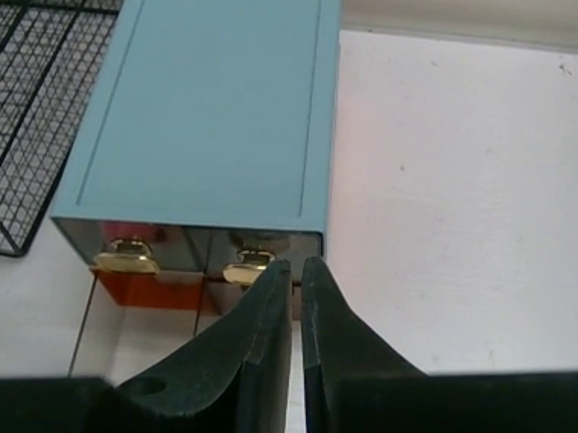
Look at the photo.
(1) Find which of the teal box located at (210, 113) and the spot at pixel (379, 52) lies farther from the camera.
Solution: The spot at pixel (379, 52).
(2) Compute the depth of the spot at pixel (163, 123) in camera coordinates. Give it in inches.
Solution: About 15.3in.
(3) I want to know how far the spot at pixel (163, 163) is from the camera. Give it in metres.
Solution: About 0.373m.
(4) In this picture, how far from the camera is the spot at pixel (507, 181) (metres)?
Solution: About 0.525m.
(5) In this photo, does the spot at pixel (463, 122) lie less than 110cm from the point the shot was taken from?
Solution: Yes.
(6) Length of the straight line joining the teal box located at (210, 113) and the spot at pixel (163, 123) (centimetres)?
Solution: About 3.1cm.
